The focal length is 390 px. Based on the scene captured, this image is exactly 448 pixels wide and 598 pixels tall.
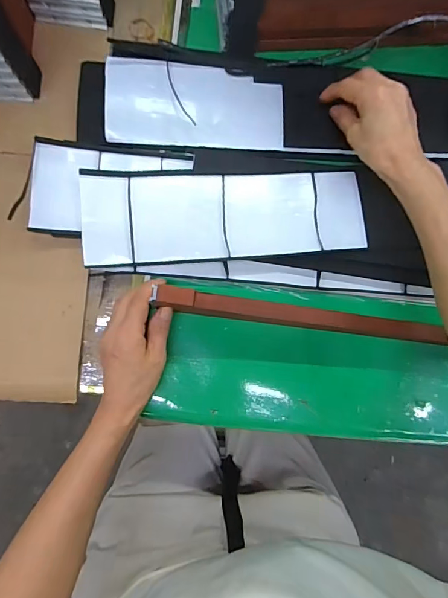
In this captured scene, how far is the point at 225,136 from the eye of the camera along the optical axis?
426 mm

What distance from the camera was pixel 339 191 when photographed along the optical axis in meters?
0.42

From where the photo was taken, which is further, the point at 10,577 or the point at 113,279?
the point at 113,279

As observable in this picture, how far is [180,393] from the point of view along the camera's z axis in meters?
0.40

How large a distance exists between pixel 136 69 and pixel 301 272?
288 millimetres

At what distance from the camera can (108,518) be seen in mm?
502

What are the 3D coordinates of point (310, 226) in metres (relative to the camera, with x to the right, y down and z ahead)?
(0.092, -0.078, 0.414)

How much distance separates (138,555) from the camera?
47.3 centimetres

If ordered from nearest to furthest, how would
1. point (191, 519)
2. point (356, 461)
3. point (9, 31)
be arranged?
point (9, 31) < point (191, 519) < point (356, 461)

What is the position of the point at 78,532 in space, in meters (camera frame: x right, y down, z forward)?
(-0.118, 0.190, 0.315)

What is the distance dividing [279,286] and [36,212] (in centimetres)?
26.2

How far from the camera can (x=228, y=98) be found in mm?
430

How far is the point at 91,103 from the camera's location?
0.42m

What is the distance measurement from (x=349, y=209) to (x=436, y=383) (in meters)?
0.21

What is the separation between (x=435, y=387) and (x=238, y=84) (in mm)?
400

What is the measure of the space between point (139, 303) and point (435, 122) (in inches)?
15.16

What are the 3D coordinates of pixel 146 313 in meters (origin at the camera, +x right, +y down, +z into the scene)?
(-0.073, 0.013, 0.362)

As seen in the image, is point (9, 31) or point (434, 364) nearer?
point (9, 31)

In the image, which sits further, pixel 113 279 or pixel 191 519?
pixel 191 519

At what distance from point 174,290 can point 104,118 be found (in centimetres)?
22.0

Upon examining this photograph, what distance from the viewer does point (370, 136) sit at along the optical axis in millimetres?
359

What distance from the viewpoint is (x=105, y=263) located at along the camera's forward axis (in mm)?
393

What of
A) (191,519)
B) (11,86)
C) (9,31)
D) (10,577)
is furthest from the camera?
(191,519)
